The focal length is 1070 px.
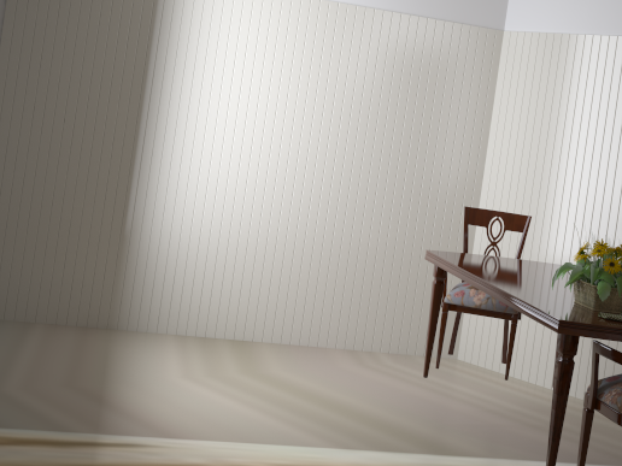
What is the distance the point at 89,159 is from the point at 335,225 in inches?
54.5

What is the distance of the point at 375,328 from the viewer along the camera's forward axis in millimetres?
6195

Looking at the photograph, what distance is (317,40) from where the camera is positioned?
594 centimetres

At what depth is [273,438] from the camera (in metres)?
4.32

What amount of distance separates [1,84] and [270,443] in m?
2.61

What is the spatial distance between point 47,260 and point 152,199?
24.6 inches

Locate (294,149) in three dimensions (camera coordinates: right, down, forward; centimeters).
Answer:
(-9, -47, 600)

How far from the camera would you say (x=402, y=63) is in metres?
6.03

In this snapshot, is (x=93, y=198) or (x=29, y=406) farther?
(x=93, y=198)

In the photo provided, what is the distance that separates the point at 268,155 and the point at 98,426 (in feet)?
7.14

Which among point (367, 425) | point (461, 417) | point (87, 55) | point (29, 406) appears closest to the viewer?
point (29, 406)

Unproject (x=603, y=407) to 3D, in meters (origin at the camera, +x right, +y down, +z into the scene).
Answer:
(0.91, 0.54, 3.30)

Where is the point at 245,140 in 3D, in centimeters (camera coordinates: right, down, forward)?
(-36, -52, 595)

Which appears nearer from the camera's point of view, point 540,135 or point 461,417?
point 461,417

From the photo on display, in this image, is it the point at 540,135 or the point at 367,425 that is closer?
the point at 367,425

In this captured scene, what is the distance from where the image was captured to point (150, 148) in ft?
19.3

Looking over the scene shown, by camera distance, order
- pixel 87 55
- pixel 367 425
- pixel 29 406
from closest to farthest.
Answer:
1. pixel 29 406
2. pixel 367 425
3. pixel 87 55

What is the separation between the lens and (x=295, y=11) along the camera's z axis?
5.90 metres

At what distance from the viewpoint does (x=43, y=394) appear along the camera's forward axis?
15.0ft

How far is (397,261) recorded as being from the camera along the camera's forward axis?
6166mm

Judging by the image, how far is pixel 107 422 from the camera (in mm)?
4294

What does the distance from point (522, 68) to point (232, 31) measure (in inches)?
65.3

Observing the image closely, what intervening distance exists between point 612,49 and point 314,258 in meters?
2.02
